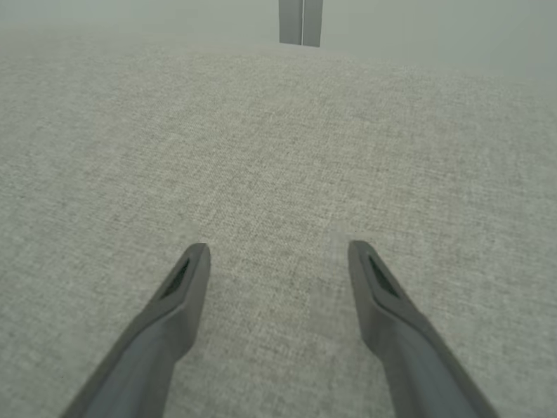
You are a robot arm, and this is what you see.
How much distance separates the camera from the spot at [217, 396]? Roughly is fine.

9 centimeters

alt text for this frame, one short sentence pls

Two dark gripper fingers reach over a bare, speckled grey surface.

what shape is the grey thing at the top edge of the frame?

straight, narrow upright bar

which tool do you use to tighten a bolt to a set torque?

a torque wrench

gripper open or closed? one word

Open

Would you say the spot at [338, 220] is behind the spot at [43, 369], depth-wise, from the camera's view?

yep

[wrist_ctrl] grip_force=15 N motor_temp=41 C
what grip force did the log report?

15 N

